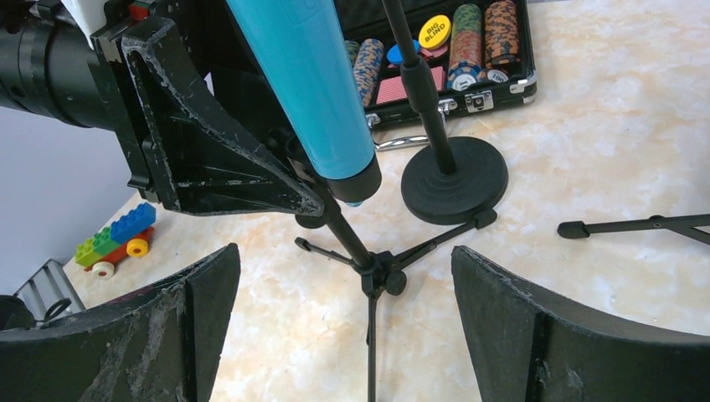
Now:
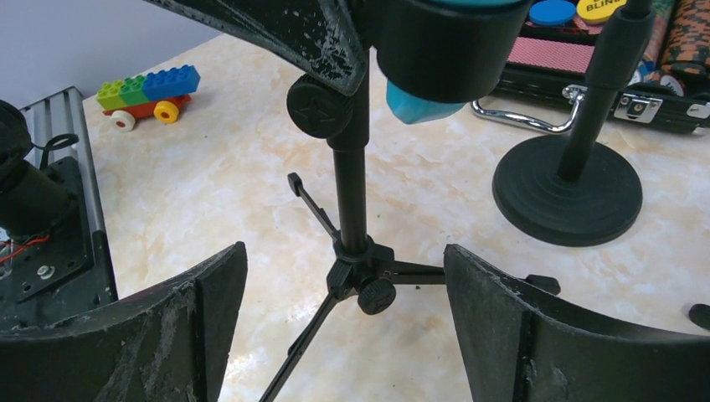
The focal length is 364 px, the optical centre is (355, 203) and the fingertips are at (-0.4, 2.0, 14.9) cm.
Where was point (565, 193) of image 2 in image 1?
[451, 184]
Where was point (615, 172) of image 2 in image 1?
[479, 153]
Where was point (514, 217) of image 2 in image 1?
[424, 216]
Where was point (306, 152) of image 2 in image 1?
[259, 232]
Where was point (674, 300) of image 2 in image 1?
[549, 228]
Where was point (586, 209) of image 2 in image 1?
[469, 189]
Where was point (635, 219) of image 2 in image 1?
[507, 181]
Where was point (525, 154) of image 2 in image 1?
[415, 166]
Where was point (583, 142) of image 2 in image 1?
[440, 145]
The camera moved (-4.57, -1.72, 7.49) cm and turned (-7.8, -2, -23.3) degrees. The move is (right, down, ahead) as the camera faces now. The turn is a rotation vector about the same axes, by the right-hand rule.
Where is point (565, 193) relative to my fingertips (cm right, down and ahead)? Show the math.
Match in image 1: (451, 184)
Lens distortion: small
With the camera's turn undone = (451, 184) rotated by (7.8, 2, 23.3) degrees = (475, 178)
Disparity in x = 475 - 565 = -90 px
Pixels from centre = 475 - 355 = 120 px
Depth = (focal length * move right - pixels from centre * move ahead) / disparity = (364 * (-4.57) - 120 * 7.49) / (-90) = (-1663.48 - 898.8) / (-90) = -2562.28 / (-90) = 28.5 cm
Right of the camera ≈ 16.7 cm
Down from the camera ≈ -0.8 cm
Offset = (right, down, depth) - fingertips = (16.7, -0.8, 28.5) - (-0.4, 2.0, 14.9) = (17.1, -2.8, 13.6) cm
Would closing now pinch that exact spot? no
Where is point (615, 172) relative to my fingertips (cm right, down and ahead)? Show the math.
Match in image 1: (479, 153)
Lens distortion: small
With the camera's turn undone = (479, 153) rotated by (7.8, 2, 23.3) degrees = (516, 160)
Disparity in x = 516 - 615 = -99 px
Pixels from centre = 516 - 355 = 161 px
Depth = (focal length * move right - pixels from centre * move ahead) / disparity = (364 * (-4.57) - 161 * 7.49) / (-99) = (-1663.48 - 1205.89) / (-99) = -2869.37 / (-99) = 29.0 cm
Right of the camera ≈ 21.1 cm
Down from the camera ≈ -2.6 cm
Offset = (right, down, depth) - fingertips = (21.1, -2.6, 29.0) - (-0.4, 2.0, 14.9) = (21.5, -4.6, 14.1) cm
Would closing now pinch that exact spot? no
